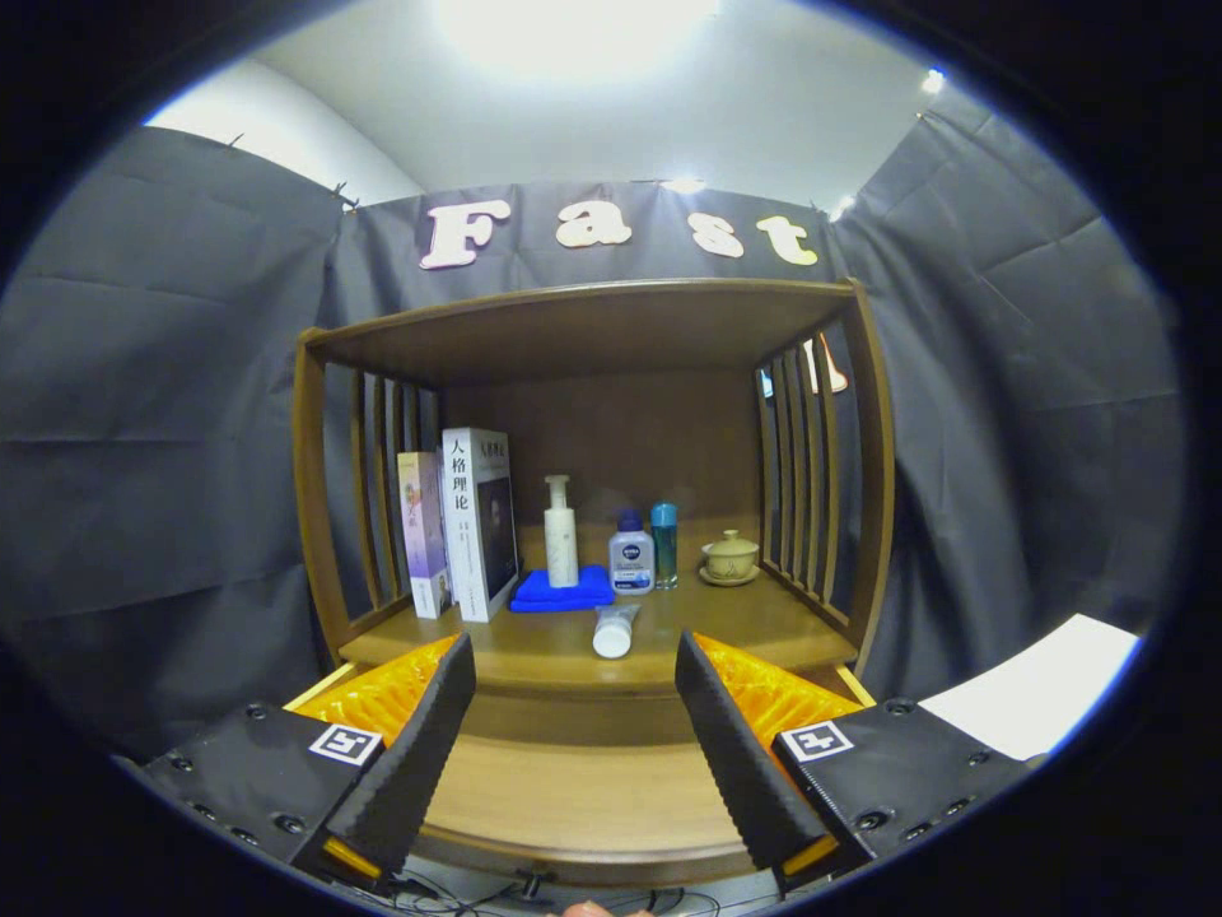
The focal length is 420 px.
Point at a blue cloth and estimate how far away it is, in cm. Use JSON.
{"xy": [591, 594], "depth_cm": 52.1}
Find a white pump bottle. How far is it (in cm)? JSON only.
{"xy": [556, 517], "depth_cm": 59.3}
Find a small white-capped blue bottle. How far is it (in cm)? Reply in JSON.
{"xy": [630, 543], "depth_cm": 55.8}
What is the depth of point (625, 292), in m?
0.321
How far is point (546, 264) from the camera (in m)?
0.927
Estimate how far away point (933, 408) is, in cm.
74.9
